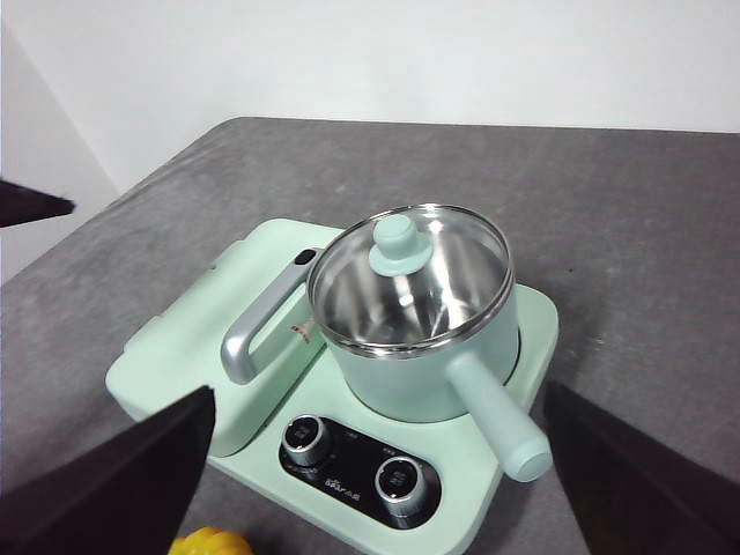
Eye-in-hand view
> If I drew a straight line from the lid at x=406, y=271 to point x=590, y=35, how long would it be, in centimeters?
49 centimeters
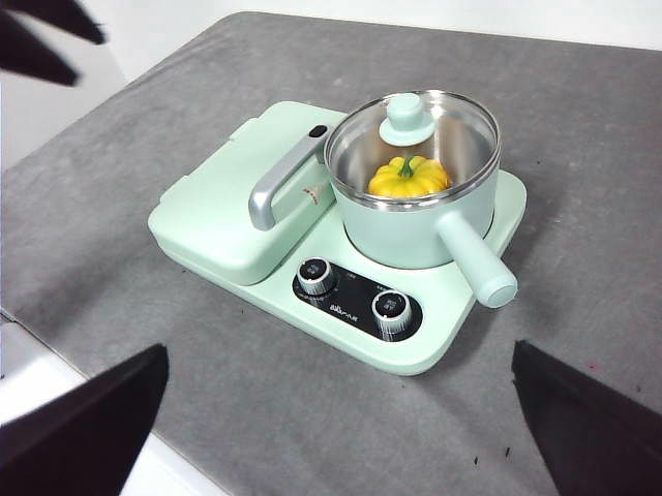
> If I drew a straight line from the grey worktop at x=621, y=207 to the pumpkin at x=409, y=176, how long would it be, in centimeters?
25 centimeters
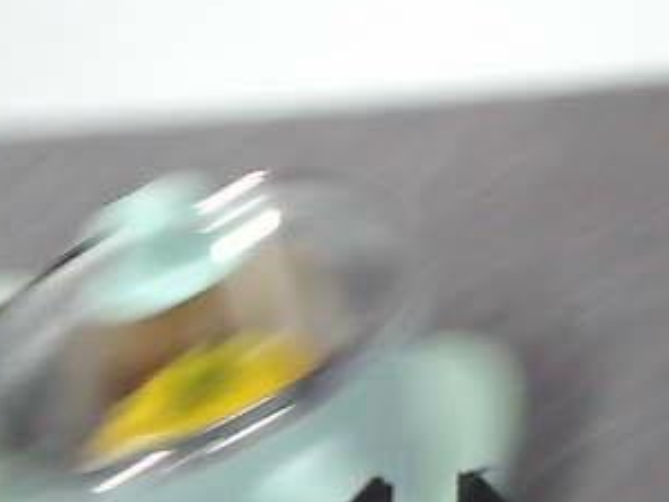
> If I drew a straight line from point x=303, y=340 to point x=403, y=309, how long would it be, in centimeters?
6 centimeters
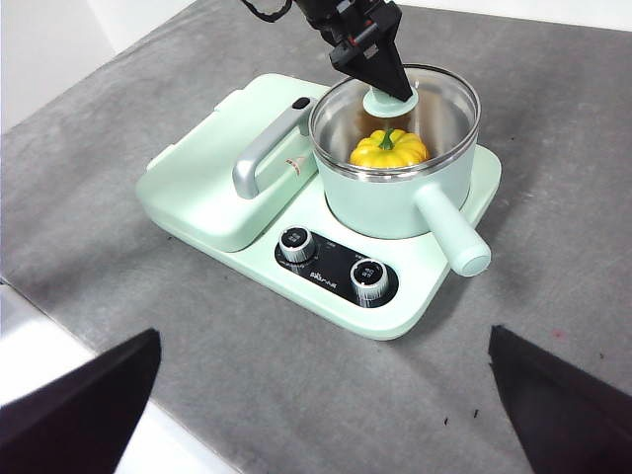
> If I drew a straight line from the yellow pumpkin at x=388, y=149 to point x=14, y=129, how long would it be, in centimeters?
72 centimeters
